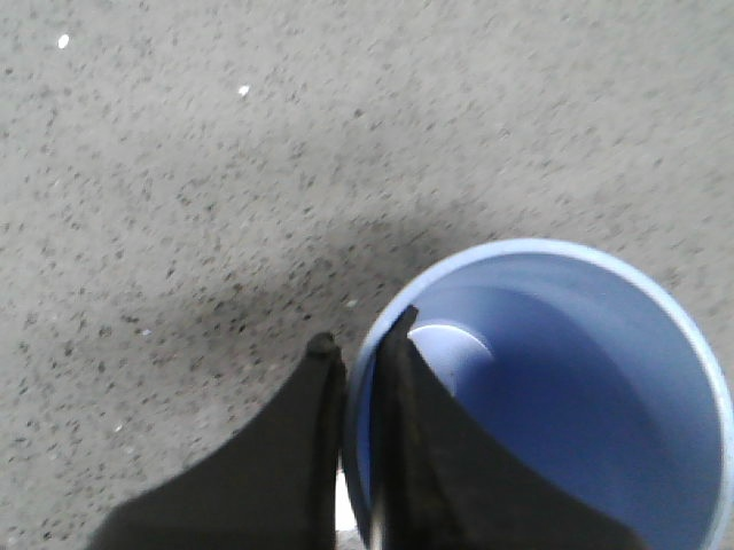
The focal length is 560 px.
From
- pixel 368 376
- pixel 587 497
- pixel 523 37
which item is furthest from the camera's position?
pixel 523 37

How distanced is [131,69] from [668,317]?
0.22 metres

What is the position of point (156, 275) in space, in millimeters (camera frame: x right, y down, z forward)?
(-83, 10, 222)

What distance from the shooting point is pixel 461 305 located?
0.596 ft

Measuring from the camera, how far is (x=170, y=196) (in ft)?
0.75

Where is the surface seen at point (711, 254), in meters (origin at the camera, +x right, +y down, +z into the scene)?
(0.149, 0.002, 0.246)

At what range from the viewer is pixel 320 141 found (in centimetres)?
23.9

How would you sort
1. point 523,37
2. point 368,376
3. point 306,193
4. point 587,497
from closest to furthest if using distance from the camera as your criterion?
point 368,376
point 587,497
point 306,193
point 523,37

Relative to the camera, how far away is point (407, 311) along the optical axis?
0.12 metres

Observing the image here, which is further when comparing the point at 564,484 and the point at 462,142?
the point at 462,142

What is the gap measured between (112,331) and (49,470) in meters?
0.05

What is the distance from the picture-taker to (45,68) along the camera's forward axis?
0.23 m

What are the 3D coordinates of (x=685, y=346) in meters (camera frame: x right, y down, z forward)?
(0.068, 0.021, 0.122)

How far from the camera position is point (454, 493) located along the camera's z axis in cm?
6.6

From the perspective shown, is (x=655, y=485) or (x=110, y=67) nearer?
(x=655, y=485)

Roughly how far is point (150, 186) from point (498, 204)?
0.14 metres

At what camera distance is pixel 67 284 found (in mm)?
218

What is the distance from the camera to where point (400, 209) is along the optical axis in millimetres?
236

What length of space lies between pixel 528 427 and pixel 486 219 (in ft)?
0.31

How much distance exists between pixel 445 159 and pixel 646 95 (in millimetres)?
99

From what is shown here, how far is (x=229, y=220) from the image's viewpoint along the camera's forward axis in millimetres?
228

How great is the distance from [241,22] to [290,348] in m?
0.14

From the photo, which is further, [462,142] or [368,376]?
[462,142]
